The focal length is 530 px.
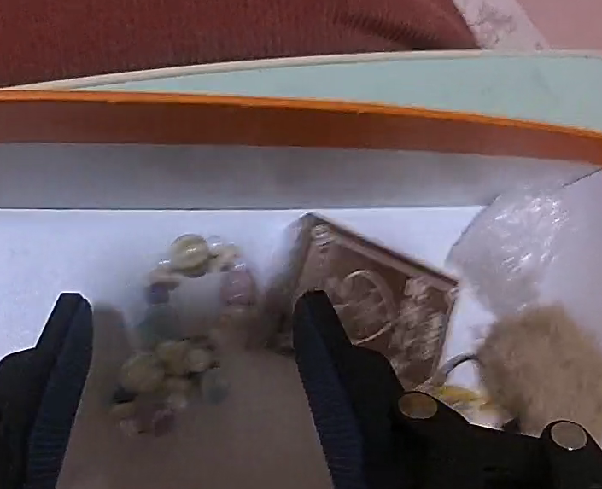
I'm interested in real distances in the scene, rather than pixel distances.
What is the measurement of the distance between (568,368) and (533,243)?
0.155ft

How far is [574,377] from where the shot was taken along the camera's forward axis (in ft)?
0.55

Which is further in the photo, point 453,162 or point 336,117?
point 453,162

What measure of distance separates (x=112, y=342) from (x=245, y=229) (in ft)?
0.17

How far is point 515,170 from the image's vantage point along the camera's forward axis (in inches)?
6.40

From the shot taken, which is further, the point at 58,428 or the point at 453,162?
the point at 453,162

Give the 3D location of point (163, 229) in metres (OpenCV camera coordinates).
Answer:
(-0.039, -0.004, 0.146)

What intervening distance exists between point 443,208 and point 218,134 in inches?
4.21

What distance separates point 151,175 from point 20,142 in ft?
0.12

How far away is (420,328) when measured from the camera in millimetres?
164

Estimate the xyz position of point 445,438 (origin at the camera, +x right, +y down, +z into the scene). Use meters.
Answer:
(0.023, 0.030, 0.075)

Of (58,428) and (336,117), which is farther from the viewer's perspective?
(336,117)

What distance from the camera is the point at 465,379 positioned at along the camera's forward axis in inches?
7.05

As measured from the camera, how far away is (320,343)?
0.324 ft

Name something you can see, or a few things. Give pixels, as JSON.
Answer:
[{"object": "bead string", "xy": [177, 342]}]

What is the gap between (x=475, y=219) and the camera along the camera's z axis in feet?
0.62

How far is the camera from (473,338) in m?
0.18

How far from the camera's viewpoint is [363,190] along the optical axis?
15.7 centimetres
